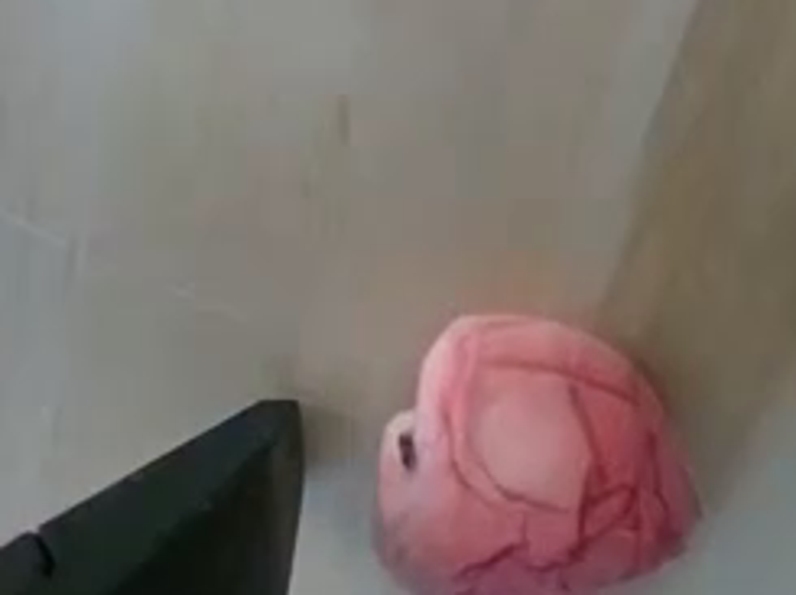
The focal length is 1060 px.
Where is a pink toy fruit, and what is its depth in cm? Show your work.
Pixel: (531, 469)
Edges: (381, 466), (683, 466)
Size in the image = 683 − 381 = 302 px
True size ≈ 2.9 cm
Distance from the camera = focal length × true size ÷ size in the image = 1060 × 2.9 ÷ 302 = 10.2 cm
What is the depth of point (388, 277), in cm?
11.2
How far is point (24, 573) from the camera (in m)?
0.07
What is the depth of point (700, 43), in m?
0.10
